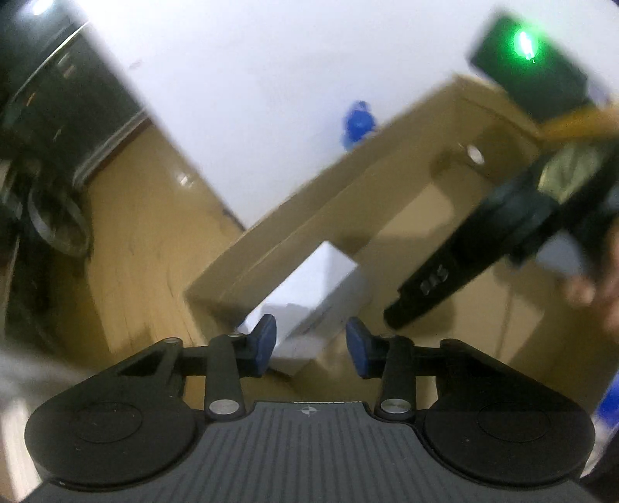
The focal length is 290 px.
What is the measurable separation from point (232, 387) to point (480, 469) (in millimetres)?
63

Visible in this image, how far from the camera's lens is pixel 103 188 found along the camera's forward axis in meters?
1.472

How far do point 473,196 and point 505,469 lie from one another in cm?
28.7

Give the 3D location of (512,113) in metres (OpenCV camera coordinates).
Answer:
(0.182, -0.130, 0.187)

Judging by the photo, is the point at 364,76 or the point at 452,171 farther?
the point at 364,76

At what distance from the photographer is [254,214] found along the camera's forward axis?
810mm

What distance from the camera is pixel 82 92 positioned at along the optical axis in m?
1.121

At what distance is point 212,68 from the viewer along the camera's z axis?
46.4 cm

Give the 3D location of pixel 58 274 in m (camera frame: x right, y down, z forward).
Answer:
(-1.380, 0.086, 1.191)

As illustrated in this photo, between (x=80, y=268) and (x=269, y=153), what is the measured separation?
3.863ft

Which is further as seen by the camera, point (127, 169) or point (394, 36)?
point (127, 169)

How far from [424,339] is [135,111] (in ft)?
6.601

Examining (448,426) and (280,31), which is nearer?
(448,426)

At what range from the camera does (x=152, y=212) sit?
1.165 meters

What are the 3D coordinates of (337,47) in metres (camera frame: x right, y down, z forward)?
(0.072, -0.491, 0.547)

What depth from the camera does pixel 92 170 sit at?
4.797ft

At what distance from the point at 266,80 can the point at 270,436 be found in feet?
2.129

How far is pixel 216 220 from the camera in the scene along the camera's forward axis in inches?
39.43

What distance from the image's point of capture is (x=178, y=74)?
44.1 cm

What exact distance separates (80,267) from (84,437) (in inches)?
60.78

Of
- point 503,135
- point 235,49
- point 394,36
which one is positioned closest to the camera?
point 503,135

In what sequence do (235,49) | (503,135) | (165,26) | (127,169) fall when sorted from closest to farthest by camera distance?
(503,135)
(165,26)
(235,49)
(127,169)

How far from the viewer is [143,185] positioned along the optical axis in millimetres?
1301
